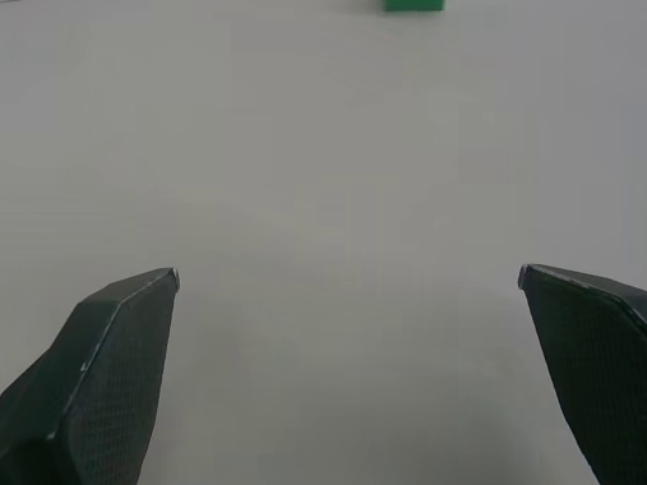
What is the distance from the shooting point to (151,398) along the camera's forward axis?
80 mm

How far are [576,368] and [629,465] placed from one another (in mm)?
17

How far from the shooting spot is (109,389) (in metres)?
0.07

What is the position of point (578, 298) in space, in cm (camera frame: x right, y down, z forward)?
(4.1, 0.9, 8.2)

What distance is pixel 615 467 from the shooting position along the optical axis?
73 millimetres

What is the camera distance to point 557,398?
0.09m

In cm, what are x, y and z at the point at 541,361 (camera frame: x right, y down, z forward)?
(4.2, 2.3, 9.8)

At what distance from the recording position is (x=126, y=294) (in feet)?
0.25

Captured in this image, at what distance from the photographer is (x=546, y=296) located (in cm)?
9.3

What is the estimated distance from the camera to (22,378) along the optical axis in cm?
6.0

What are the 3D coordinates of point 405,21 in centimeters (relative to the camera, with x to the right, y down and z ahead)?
(3.7, -10.1, 23.1)

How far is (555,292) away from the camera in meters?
0.09

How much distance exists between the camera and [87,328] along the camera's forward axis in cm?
6.6
